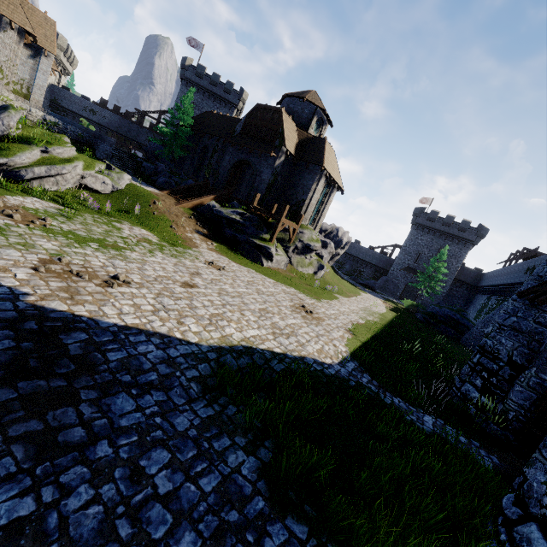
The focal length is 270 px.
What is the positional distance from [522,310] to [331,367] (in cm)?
786

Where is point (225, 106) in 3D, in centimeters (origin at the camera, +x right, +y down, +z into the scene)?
(-864, -2988, 4891)

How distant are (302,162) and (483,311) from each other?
30.7 m

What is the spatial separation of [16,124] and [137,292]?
50.1ft

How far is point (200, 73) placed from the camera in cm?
4612

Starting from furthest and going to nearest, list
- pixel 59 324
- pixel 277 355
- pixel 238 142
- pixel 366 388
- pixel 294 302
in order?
pixel 238 142
pixel 294 302
pixel 366 388
pixel 277 355
pixel 59 324

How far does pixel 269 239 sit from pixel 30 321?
57.4ft

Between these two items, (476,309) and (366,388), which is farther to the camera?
(476,309)

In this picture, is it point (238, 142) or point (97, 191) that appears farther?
point (238, 142)

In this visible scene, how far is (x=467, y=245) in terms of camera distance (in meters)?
46.6

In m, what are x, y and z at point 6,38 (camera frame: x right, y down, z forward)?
(-22.49, -19.76, 23.03)

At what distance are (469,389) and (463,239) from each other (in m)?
44.9

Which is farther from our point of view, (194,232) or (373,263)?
(373,263)

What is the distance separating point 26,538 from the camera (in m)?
2.57

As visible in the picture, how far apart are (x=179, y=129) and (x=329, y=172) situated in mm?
19116

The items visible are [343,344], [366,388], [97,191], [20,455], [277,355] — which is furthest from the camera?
[97,191]

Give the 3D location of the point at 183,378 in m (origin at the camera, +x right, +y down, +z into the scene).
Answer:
(-1.83, 2.12, 5.55)

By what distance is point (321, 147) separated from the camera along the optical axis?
87.8 feet

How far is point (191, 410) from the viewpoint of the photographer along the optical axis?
4.99 metres

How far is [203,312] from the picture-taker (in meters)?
8.37

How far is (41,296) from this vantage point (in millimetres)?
5715

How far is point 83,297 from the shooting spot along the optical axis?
6348 mm

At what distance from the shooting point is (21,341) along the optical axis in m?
4.49
